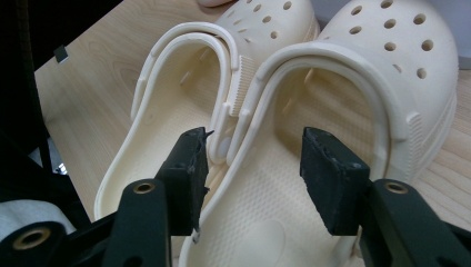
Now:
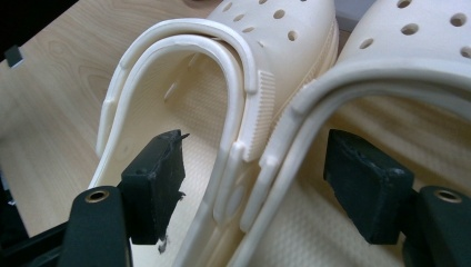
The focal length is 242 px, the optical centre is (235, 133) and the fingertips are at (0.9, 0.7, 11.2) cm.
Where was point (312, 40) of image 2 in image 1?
[289, 38]
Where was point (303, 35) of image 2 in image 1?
[283, 34]
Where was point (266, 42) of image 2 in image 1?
[253, 39]
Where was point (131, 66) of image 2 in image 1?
[158, 54]
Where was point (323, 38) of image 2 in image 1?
[300, 37]
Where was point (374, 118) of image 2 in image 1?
[338, 98]
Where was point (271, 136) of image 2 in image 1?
[245, 97]
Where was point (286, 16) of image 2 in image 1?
[271, 20]
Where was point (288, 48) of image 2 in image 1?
[269, 43]
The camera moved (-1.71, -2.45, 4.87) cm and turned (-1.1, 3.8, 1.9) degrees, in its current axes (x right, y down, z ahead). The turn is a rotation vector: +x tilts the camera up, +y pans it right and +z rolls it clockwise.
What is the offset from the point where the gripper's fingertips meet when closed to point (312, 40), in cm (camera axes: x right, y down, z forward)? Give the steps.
Match in image 1: (289, 38)
Lens distortion: small
Without the rotation = (289, 38) rotated by (1.1, -3.8, -1.9) degrees = (270, 32)
Shift in x = 270 - 312 = -42 px
Pixels from centre = 270 - 235 = 35 px
Depth = (focal length · move right - pixels from centre · move ahead) / shift = (242 · (-1.71) - 35 · 4.87) / (-42) = (-413.82 - 170.45) / (-42) = -584.27 / (-42) = 13.9 cm
Right of the camera = (x - centre x) · depth / focal length = (312 - 235) · 13.9 / 242 = 4.4 cm
Down from the camera = (y - centre y) · depth / focal length = (40 - 133) · 13.9 / 242 = -5.3 cm
Offset = (right, down, depth) - fingertips = (4.4, -5.3, 13.9) - (0.9, 0.7, 11.2) = (3.5, -6.0, 2.7) cm
Would the fingertips close on that exact spot? no
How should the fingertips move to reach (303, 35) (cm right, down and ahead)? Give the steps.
Match in image 1: (283, 34)
Lens distortion: small
Without the rotation = (283, 34) rotated by (1.1, -3.8, -1.9) degrees = (263, 28)
Shift in x = 263 - 303 = -40 px
Pixels from centre = 263 - 235 = 28 px
Depth = (focal length · move right - pixels from centre · move ahead) / shift = (242 · (-1.71) - 28 · 4.87) / (-40) = (-413.82 - 136.36) / (-40) = -550.18 / (-40) = 13.8 cm
Right of the camera = (x - centre x) · depth / focal length = (303 - 235) · 13.8 / 242 = 3.9 cm
Down from the camera = (y - centre y) · depth / focal length = (35 - 133) · 13.8 / 242 = -5.6 cm
Offset = (right, down, depth) - fingertips = (3.9, -5.6, 13.8) - (0.9, 0.7, 11.2) = (3.0, -6.3, 2.6) cm
Would the fingertips close on that exact spot? no
